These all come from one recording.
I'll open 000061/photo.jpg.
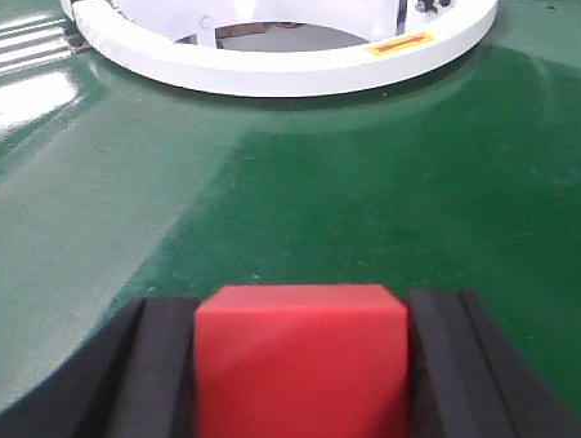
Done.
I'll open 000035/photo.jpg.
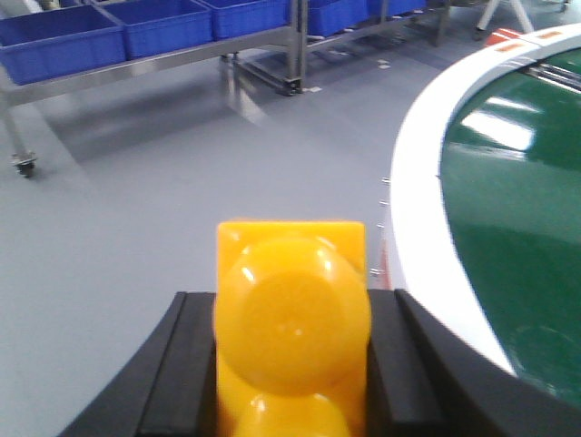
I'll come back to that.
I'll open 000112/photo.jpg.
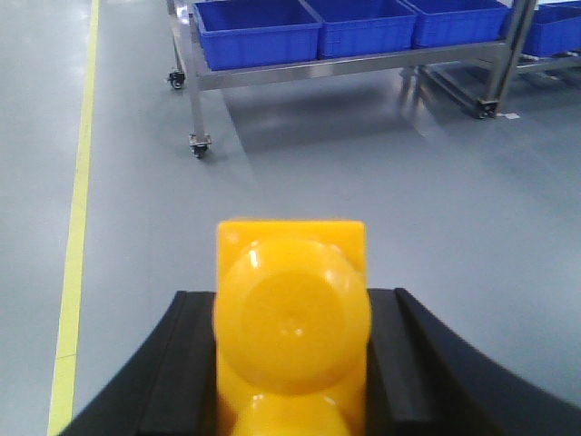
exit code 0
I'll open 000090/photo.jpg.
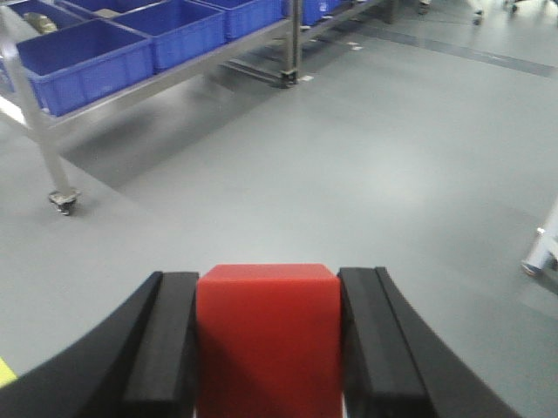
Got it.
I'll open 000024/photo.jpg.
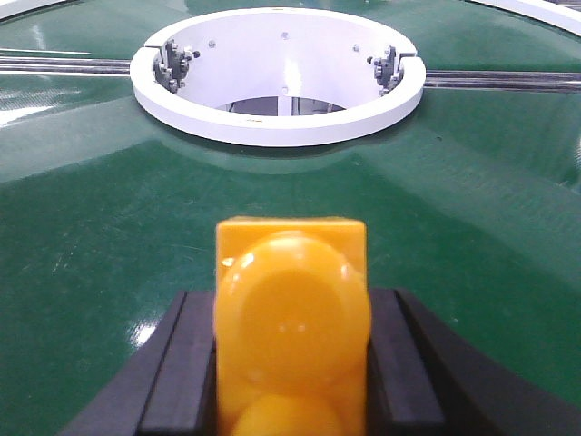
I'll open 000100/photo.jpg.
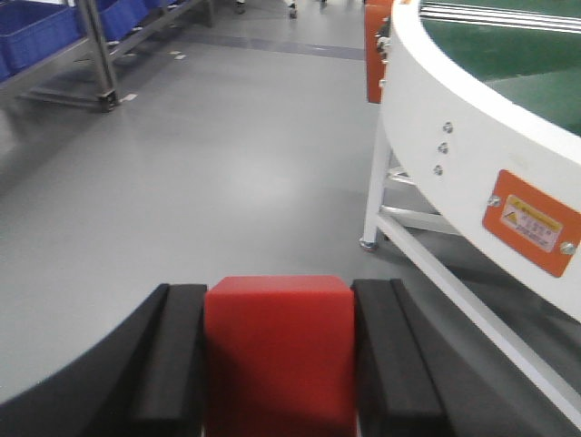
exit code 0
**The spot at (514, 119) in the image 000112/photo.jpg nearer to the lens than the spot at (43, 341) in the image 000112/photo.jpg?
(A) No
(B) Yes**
(A) No

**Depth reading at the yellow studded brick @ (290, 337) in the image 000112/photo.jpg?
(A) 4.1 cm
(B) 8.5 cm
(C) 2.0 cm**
(B) 8.5 cm

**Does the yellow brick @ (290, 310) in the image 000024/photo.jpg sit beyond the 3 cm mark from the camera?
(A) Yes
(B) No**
(A) Yes

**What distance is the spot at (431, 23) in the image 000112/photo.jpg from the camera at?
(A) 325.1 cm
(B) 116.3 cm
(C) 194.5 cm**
(C) 194.5 cm

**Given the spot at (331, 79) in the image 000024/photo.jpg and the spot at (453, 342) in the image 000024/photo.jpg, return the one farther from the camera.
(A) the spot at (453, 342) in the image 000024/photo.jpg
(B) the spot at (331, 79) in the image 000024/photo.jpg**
(B) the spot at (331, 79) in the image 000024/photo.jpg

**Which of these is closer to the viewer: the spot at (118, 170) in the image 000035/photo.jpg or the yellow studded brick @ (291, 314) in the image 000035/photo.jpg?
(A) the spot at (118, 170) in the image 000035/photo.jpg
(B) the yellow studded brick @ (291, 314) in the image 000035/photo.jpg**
(B) the yellow studded brick @ (291, 314) in the image 000035/photo.jpg

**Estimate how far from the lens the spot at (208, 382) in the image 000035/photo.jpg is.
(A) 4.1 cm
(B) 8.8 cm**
(B) 8.8 cm

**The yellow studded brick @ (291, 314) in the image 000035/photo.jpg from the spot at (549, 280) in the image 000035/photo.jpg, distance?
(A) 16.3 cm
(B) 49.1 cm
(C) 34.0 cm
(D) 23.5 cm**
(B) 49.1 cm

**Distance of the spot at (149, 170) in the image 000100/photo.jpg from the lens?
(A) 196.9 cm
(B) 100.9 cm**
(A) 196.9 cm

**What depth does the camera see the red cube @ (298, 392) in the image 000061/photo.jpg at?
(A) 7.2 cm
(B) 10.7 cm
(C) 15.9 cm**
(B) 10.7 cm

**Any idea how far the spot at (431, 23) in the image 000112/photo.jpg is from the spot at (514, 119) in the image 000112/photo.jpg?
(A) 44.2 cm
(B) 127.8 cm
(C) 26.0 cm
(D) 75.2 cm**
(D) 75.2 cm

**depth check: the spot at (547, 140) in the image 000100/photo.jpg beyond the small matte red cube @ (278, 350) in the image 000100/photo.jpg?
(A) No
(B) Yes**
(B) Yes

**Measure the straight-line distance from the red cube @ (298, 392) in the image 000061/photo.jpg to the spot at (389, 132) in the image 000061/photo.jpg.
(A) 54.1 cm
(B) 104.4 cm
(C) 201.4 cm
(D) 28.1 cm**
(A) 54.1 cm

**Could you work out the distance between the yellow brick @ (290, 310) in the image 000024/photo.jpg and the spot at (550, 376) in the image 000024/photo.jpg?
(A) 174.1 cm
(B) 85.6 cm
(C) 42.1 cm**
(C) 42.1 cm

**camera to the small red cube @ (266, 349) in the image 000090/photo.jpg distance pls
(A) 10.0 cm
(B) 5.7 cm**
(A) 10.0 cm

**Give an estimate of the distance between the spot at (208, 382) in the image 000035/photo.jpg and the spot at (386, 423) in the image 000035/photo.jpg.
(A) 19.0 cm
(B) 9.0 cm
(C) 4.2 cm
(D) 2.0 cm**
(C) 4.2 cm

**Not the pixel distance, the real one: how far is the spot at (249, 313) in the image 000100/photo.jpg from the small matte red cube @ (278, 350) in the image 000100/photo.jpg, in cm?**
1.0 cm.

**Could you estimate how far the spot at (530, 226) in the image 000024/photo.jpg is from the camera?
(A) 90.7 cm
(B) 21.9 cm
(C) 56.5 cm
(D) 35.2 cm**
(C) 56.5 cm

